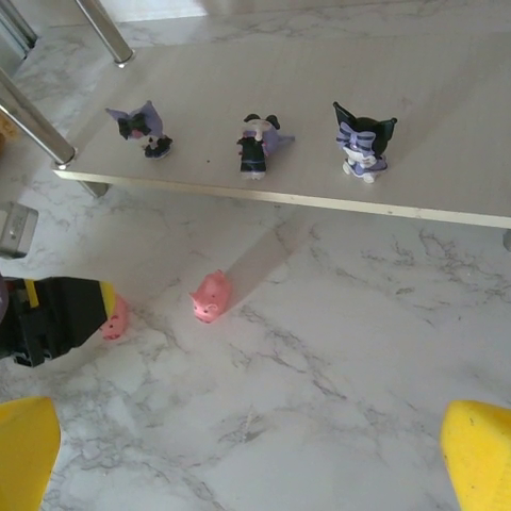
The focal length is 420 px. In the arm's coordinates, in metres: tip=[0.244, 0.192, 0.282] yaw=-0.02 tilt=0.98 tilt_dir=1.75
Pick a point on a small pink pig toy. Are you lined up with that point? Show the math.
Small pink pig toy: at (210, 298)
Going straight down, the gripper lands at: (348, 475)
Offset right in the picture ≈ -0.108 m
Offset up in the picture ≈ 0.146 m
Picture right, in the arm's axes = (cos(yaw), sin(yaw)) = (cos(-0.02), sin(-0.02)) = (1.000, -0.020)
Picture up, in the arm's axes = (-sin(yaw), cos(yaw)) = (0.020, 1.000)
Move = offset right · picture right + offset up · picture up = -0.108 · (1.000, -0.020) + 0.146 · (0.020, 1.000) = (-0.105, 0.148) m
Target = tip + move = (0.244, 0.192) + (-0.105, 0.148) = (0.139, 0.340) m
Length of the move = √((-0.105)² + 0.148²) = 0.181 m
Lined up (within 0.02 m)? 0.181 ≥ 0.02, so no
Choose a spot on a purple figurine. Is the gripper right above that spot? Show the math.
Purple figurine: at (142, 127)
Going straight down, the gripper lands at: (348, 475)
Offset right in the picture ≈ -0.147 m
Offset up in the picture ≈ 0.281 m
Picture right, in the arm's axes = (cos(yaw), sin(yaw)) = (cos(-0.02), sin(-0.02)) = (1.000, -0.020)
Picture up, in the arm's axes = (-sin(yaw), cos(yaw)) = (0.020, 1.000)
Move = offset right · picture right + offset up · picture up = -0.147 · (1.000, -0.020) + 0.281 · (0.020, 1.000) = (-0.141, 0.284) m
Target = tip + move = (0.244, 0.192) + (-0.141, 0.284) = (0.103, 0.476) m
Length of the move = √((-0.141)² + 0.284²) = 0.317 m
Lined up (within 0.02 m)? 0.317 ≥ 0.02, so no
